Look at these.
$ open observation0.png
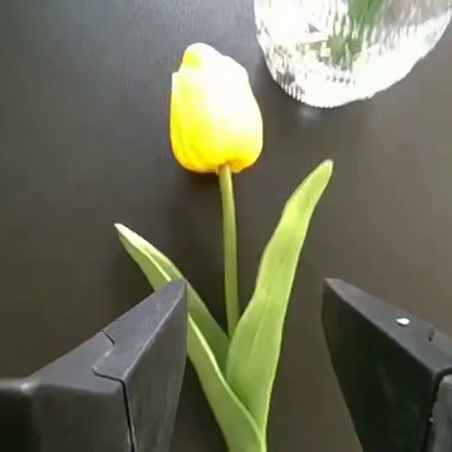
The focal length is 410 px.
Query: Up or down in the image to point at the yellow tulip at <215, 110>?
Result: In image space, the end effector points at the yellow tulip at <215, 110> after moving up.
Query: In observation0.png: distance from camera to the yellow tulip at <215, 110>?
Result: The yellow tulip at <215, 110> appears at a camera distance of 15.2 cm.
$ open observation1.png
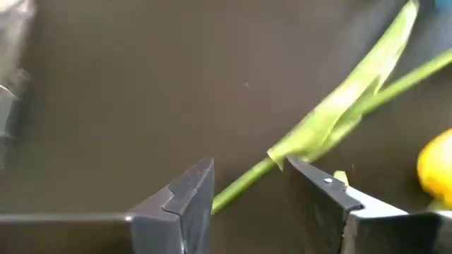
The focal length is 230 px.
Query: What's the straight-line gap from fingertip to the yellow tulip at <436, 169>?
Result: The gap between the jaw tips and the yellow tulip at <436, 169> is about 6.8 cm.
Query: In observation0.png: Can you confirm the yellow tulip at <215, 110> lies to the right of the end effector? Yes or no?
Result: no
